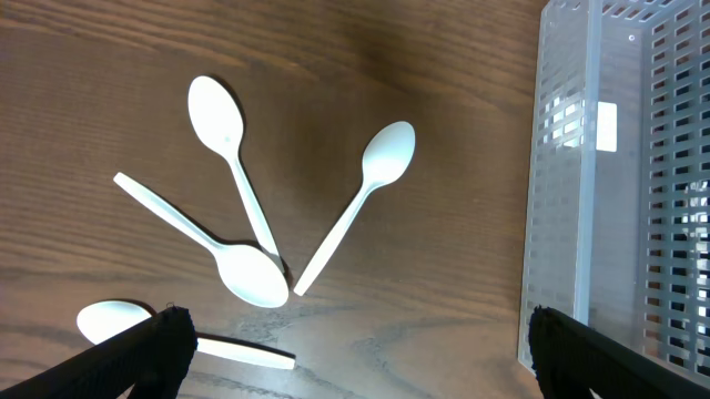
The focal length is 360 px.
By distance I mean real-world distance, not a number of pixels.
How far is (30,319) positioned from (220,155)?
7.37 inches

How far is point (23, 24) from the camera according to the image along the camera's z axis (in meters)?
0.291

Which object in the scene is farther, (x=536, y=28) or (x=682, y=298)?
(x=536, y=28)

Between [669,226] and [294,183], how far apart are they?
1.017ft

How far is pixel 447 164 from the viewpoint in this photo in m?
0.310

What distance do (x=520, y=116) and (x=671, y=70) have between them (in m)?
0.131

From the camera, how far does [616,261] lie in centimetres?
31.2

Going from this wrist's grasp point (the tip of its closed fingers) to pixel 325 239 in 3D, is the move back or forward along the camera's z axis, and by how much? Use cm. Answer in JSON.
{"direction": "forward", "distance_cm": 20.0}

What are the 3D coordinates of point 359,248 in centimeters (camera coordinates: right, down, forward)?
(0.2, 4.0, 29.7)

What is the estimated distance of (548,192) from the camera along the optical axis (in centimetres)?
27.9

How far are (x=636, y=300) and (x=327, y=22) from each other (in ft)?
1.185

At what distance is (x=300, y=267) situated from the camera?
0.291m

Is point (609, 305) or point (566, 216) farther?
point (609, 305)

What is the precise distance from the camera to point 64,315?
0.894 ft

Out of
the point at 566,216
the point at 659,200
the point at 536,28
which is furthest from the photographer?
the point at 536,28

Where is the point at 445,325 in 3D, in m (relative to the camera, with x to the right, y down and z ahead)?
(0.072, 0.104, 0.297)

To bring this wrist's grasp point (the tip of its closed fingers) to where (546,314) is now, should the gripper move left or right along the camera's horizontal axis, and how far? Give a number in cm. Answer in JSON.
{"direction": "right", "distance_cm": 4.7}

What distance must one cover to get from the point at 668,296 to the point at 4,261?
0.521 meters

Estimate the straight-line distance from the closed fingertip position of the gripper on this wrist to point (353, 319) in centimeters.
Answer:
20.6

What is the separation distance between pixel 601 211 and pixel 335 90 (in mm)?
256

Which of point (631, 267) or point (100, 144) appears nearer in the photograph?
point (100, 144)

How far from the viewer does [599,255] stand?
0.312m

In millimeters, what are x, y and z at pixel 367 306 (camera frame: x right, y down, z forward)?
(8, 87, 293)

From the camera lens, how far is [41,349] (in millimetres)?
269

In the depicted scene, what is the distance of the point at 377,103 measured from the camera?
12.19 inches

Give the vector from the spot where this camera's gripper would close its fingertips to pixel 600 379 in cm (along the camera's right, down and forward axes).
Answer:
(4.7, 0.0, -2.8)

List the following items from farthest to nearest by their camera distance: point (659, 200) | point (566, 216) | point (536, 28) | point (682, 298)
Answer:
point (536, 28) → point (659, 200) → point (682, 298) → point (566, 216)
